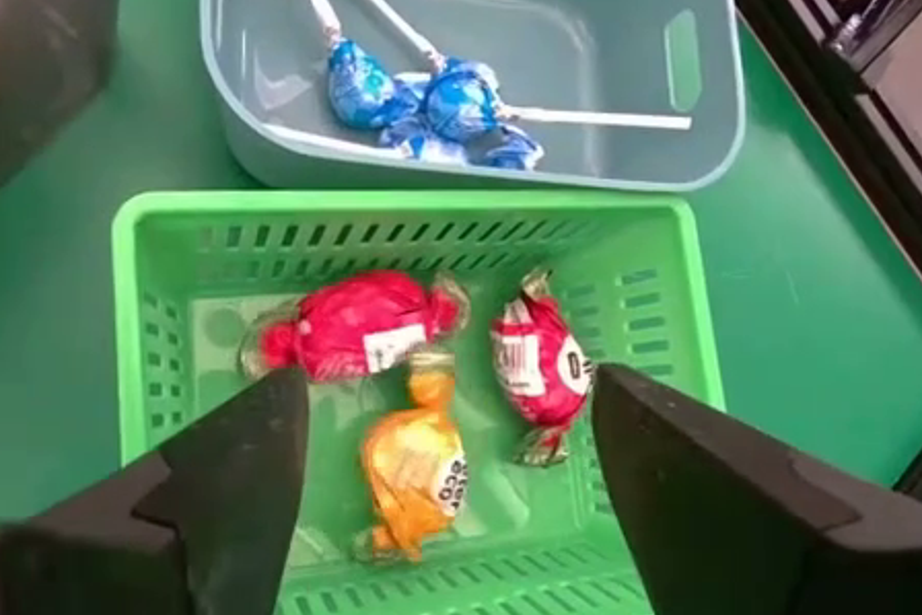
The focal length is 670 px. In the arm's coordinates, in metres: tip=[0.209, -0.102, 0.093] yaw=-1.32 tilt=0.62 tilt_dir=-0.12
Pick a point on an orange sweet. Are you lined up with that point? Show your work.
Orange sweet: pixel (416, 469)
Spot straight below the gripper: (338, 419)
Error right in the picture ≈ 0.018 m
Error up in the picture ≈ -0.014 m
Picture right, in the arm's axes = (cos(yaw), sin(yaw)) = (cos(-1.32), sin(-1.32)) = (0.248, -0.969)
Picture up, in the arm's axes = (-sin(yaw), cos(yaw)) = (0.969, 0.248)
Move = error right × picture right + error up × picture up = 0.018 × (0.248, -0.969) + (-0.014) × (0.969, 0.248) = (-0.009, -0.021) m
Target = tip + move = (0.209, -0.102) + (-0.009, -0.021) = (0.200, -0.123) m
Distance to move = √((-0.009)² + (-0.021)²) = 0.023 m
Lined up (within 0.02 m)? 0.023 ≥ 0.02, so no
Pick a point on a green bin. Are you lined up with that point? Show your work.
Green bin: pixel (529, 515)
Spot straight below the gripper: (338, 419)
Error right in the picture ≈ 0.063 m
Error up in the picture ≈ -0.029 m
Picture right, in the arm's axes = (cos(yaw), sin(yaw)) = (cos(-1.32), sin(-1.32)) = (0.248, -0.969)
Picture up, in the arm's axes = (-sin(yaw), cos(yaw)) = (0.969, 0.248)
Move = error right × picture right + error up × picture up = 0.063 × (0.248, -0.969) + (-0.029) × (0.969, 0.248) = (-0.012, -0.068) m
Target = tip + move = (0.209, -0.102) + (-0.012, -0.068) = (0.197, -0.170) m
Distance to move = √((-0.012)² + (-0.068)²) = 0.069 m
Lined up (within 0.02 m)? 0.069 ≥ 0.02, so no
